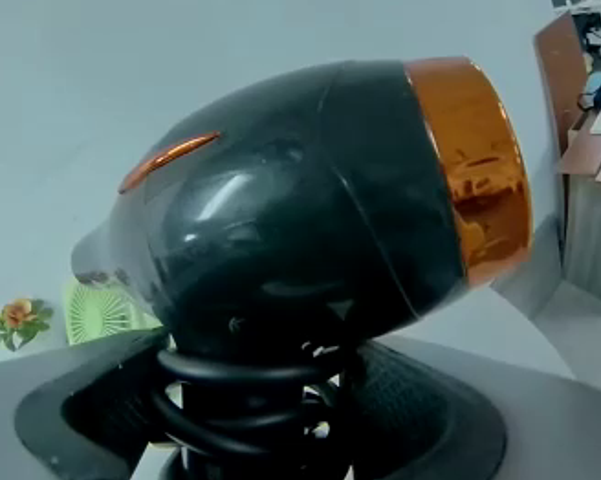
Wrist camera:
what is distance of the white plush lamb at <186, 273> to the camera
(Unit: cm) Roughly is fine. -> not in this picture
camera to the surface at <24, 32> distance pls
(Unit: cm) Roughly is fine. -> 22 centimetres
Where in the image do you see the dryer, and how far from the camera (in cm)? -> <312, 213>, 7 centimetres
